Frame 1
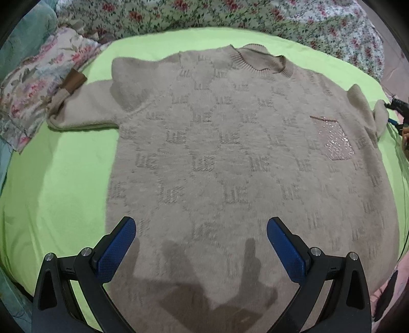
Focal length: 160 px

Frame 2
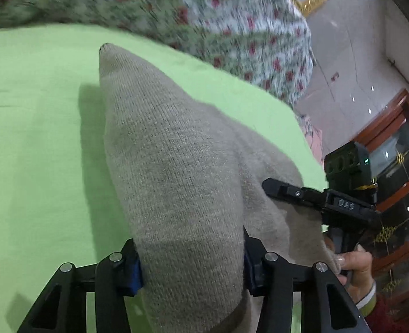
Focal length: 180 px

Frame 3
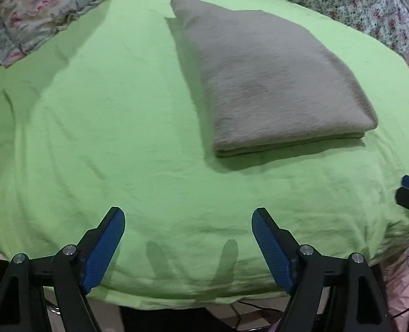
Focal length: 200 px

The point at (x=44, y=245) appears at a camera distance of 11.5 centimetres.
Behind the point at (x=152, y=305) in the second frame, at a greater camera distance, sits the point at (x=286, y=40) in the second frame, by 40.4 centimetres.
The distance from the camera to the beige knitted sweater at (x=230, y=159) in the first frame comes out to 17.8 centimetres.
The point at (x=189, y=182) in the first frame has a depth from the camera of 16.7 centimetres.
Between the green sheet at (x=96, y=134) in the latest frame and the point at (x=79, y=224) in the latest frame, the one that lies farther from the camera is the green sheet at (x=96, y=134) in the latest frame.
